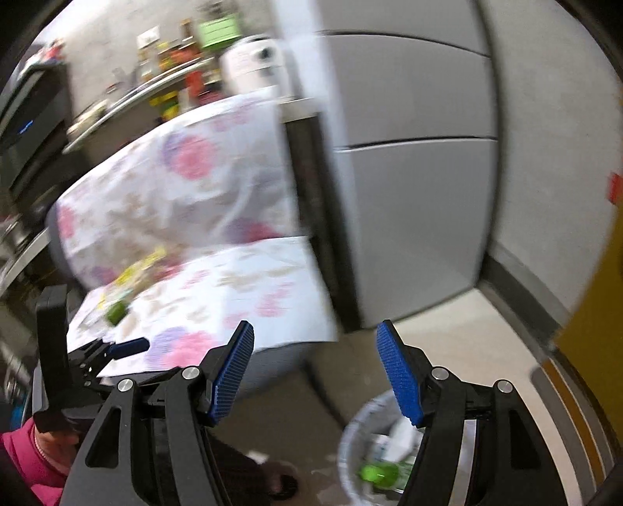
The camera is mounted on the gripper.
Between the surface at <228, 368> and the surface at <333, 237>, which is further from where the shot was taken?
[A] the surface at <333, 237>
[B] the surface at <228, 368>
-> [A]
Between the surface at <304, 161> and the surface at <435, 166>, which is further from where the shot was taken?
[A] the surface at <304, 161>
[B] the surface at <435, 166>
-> [A]
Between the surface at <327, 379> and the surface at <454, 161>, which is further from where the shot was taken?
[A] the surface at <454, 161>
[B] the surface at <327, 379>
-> [B]
